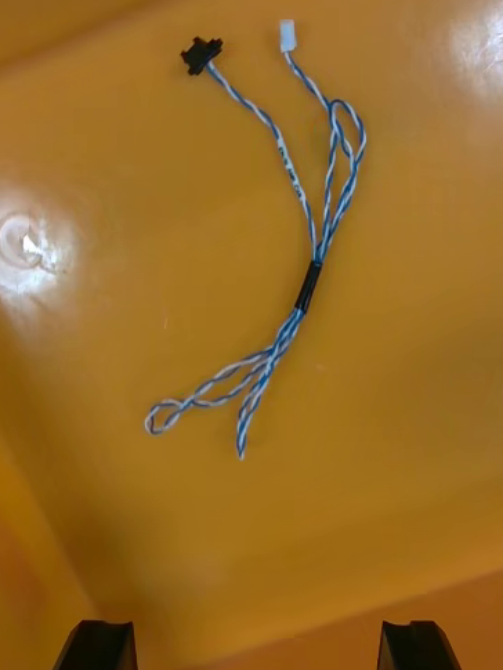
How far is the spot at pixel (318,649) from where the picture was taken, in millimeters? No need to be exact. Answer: 240
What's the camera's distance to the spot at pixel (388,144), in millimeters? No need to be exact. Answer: 203
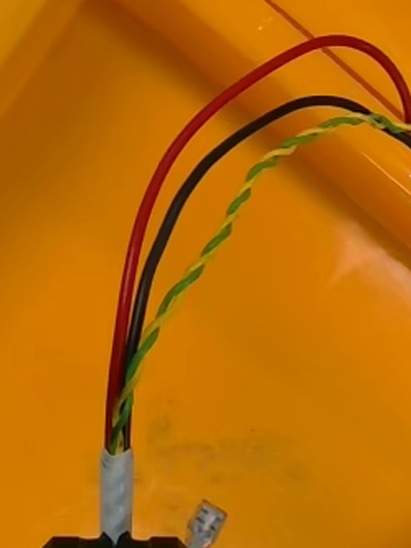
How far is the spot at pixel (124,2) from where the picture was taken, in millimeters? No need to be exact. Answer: 229
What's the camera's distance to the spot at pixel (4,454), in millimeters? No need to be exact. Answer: 281
